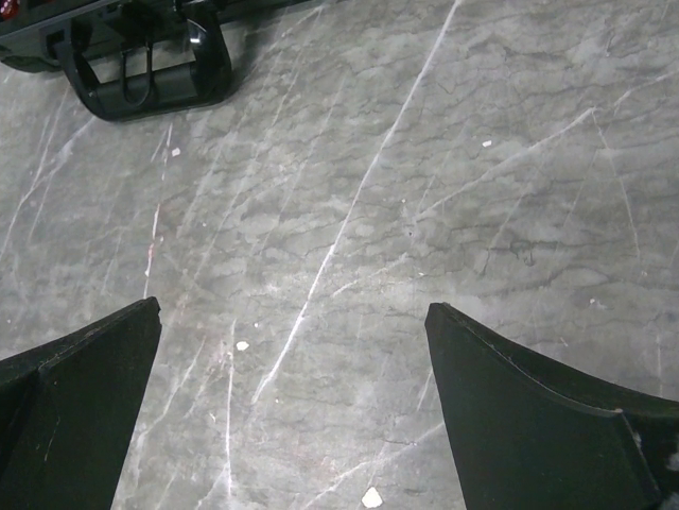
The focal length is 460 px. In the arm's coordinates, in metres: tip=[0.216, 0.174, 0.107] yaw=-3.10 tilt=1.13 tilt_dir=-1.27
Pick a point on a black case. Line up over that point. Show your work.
Black case: pixel (64, 32)
Spot straight below the gripper: (389, 321)
Error right in the image ≈ -0.211 m
Error up in the image ≈ 0.202 m
Image right, in the arm's axes = (cos(yaw), sin(yaw)) = (cos(-3.10), sin(-3.10)) = (-0.999, -0.042)
Image up, in the arm's axes = (-sin(yaw), cos(yaw)) = (0.042, -0.999)
Move = error right × image right + error up × image up = -0.211 × (-0.999, -0.042) + 0.202 × (0.042, -0.999) = (0.219, -0.193) m
New position = tip + move = (0.216, 0.174) + (0.219, -0.193) = (0.435, -0.019) m
Distance to move = √(0.219² + (-0.193)²) = 0.292 m
Lined up to begin with (within 0.02 m)? 0.292 ≥ 0.02, so no
